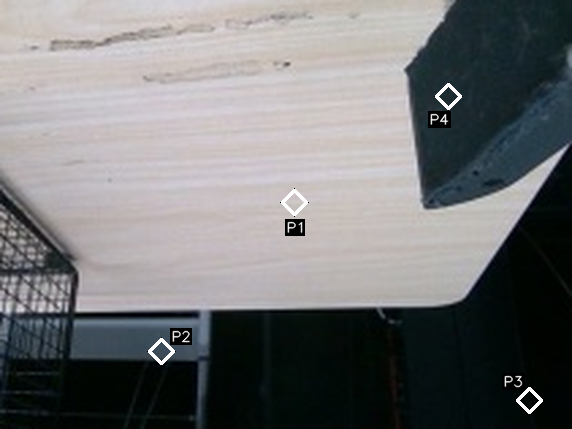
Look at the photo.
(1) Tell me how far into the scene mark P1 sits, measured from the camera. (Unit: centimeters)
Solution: 33.6 cm
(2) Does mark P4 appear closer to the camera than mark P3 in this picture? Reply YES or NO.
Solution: YES
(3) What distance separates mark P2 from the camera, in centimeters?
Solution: 205.4 cm
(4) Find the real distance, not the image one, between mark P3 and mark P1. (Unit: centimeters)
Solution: 127.8 cm
